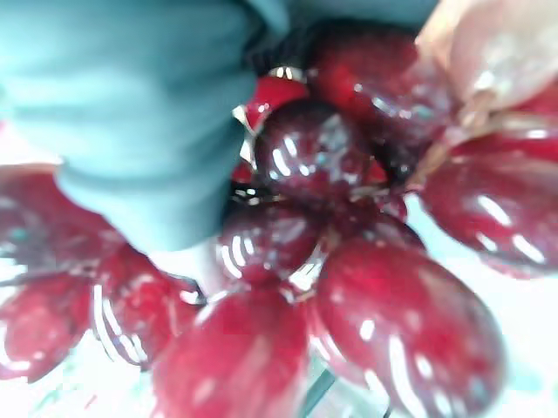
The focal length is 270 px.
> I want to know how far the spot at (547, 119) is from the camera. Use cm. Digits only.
7.5
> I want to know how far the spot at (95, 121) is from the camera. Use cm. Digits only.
8.1
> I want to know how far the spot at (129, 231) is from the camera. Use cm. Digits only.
11.4
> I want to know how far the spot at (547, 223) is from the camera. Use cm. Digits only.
6.6
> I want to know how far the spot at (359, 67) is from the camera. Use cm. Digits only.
7.9
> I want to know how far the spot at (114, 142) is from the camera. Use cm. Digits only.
8.5
